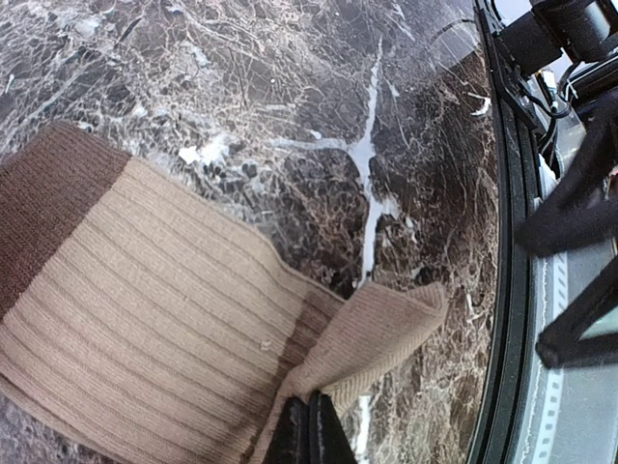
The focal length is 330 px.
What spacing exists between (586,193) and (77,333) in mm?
147

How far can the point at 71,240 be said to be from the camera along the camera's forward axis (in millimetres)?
82

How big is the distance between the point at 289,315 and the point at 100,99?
0.10 meters

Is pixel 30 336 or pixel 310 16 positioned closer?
pixel 30 336

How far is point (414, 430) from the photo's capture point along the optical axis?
120 millimetres

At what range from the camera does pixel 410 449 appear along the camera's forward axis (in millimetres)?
116

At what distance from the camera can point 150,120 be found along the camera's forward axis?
102mm

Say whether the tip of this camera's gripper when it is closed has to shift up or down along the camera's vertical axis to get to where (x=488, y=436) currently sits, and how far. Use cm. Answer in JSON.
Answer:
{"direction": "down", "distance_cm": 6.0}

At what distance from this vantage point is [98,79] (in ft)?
0.32

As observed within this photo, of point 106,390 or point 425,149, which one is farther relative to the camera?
point 425,149

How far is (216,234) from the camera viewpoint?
10.4 centimetres

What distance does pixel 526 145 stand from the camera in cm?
25.6

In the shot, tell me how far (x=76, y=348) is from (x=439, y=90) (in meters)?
0.24

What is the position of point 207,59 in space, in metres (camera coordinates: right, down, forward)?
(-0.038, -0.071, 0.119)

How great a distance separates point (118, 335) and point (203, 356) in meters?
0.03

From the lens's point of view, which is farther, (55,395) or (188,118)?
(188,118)

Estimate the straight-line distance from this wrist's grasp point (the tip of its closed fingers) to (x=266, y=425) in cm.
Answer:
1.6

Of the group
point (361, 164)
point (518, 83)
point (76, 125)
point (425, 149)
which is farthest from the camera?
point (518, 83)

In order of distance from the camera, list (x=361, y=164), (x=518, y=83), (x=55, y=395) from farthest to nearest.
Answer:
(x=518, y=83)
(x=361, y=164)
(x=55, y=395)

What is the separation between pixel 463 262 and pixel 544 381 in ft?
0.41

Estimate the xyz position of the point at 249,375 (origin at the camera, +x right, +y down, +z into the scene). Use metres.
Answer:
(-0.016, 0.045, 0.097)

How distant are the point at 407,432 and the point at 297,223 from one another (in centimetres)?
9.9

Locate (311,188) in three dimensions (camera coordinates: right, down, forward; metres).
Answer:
(0.004, -0.017, 0.126)

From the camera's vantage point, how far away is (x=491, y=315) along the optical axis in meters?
0.16

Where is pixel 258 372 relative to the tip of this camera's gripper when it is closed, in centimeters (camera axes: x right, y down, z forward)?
(-1.6, -1.0, 0.6)

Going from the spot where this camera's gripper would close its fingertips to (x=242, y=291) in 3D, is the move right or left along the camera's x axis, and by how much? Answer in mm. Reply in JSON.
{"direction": "left", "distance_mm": 21}

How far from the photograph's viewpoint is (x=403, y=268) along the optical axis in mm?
138
